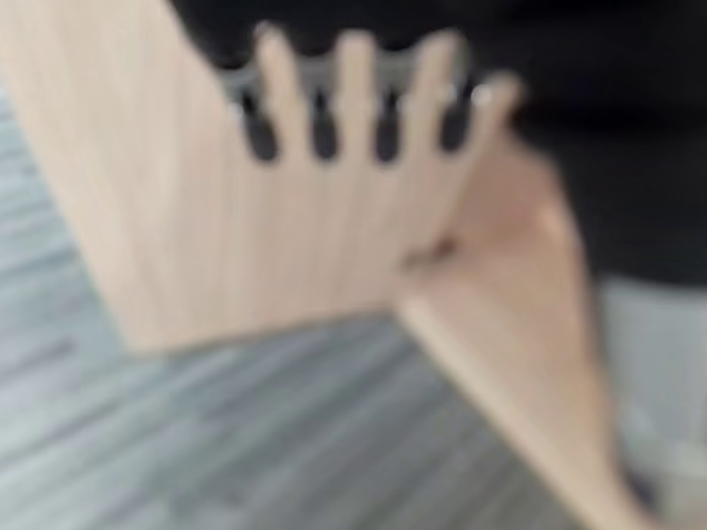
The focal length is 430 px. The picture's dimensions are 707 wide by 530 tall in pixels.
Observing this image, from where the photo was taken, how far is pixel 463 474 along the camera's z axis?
0.465 metres

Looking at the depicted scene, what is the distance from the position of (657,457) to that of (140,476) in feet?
1.590

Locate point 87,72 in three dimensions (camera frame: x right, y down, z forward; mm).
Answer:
(-174, -125, 300)

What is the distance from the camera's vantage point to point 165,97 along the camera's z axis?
32.3 centimetres

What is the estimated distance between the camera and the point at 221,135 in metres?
0.354

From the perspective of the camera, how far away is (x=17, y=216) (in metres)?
0.698

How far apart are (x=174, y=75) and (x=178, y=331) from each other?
11.80 inches

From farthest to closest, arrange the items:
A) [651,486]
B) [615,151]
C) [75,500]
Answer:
[75,500]
[651,486]
[615,151]

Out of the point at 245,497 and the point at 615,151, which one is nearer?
the point at 615,151

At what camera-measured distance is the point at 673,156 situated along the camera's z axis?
0.059m

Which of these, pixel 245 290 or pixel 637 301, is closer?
pixel 637 301

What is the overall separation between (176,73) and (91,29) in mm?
51

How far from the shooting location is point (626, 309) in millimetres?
79

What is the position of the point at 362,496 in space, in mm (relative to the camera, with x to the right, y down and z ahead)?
(10, 247, 440)

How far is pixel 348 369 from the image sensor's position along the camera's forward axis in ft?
1.780

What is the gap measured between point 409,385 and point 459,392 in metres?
0.064

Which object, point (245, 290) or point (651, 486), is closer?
point (651, 486)

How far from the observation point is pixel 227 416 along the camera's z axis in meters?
0.488

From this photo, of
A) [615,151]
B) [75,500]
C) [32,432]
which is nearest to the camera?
[615,151]

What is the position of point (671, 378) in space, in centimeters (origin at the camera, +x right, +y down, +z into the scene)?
(6.3, 2.2, 8.3)

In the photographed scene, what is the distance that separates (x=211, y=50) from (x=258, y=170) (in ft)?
0.957

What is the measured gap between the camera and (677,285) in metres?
0.070

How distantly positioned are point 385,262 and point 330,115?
1.251 feet
